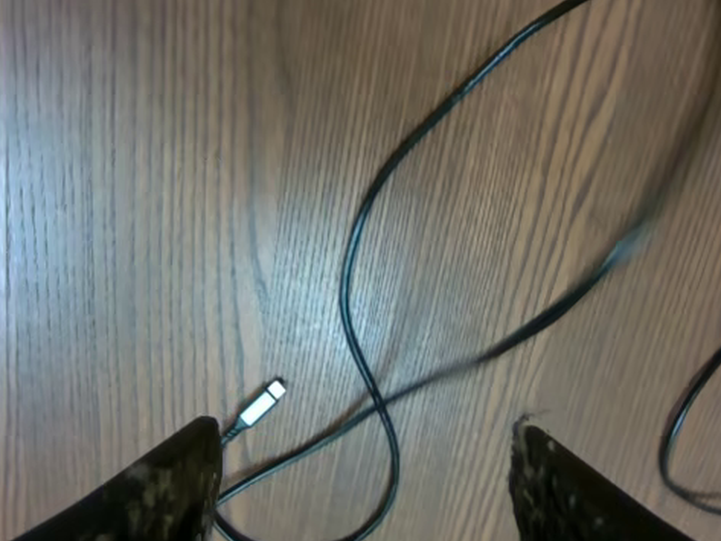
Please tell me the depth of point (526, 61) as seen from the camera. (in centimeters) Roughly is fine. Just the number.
24
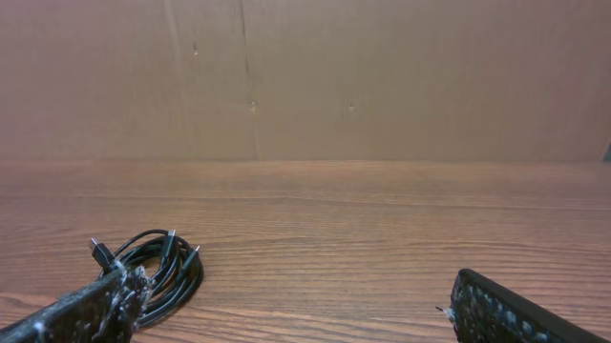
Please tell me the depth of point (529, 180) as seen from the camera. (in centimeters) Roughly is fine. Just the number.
50
